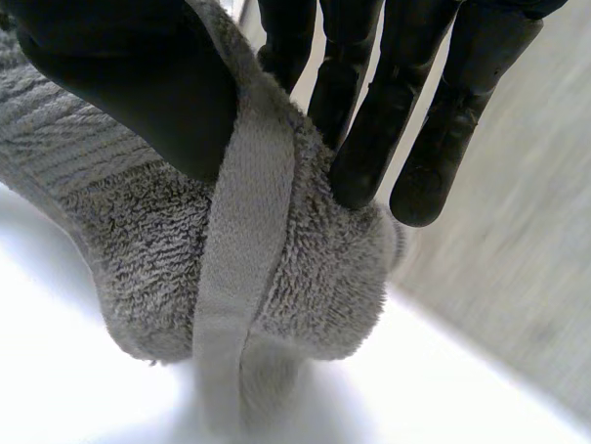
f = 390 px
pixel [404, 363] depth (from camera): 42.9 cm
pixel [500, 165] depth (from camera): 49.8 cm
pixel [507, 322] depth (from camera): 49.1 cm
